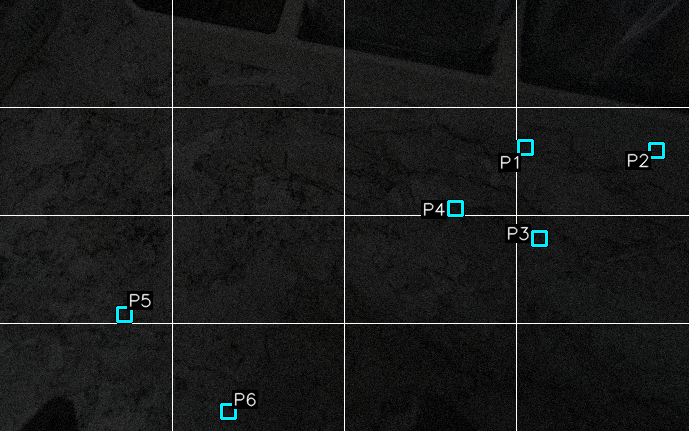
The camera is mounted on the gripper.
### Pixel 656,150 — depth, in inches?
7.2

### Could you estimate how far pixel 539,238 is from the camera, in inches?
6.8

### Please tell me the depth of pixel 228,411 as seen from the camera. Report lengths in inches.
5.9

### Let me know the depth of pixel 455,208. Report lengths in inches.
6.8

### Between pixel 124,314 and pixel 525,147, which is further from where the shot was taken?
pixel 525,147

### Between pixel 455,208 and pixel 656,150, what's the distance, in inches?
2.8

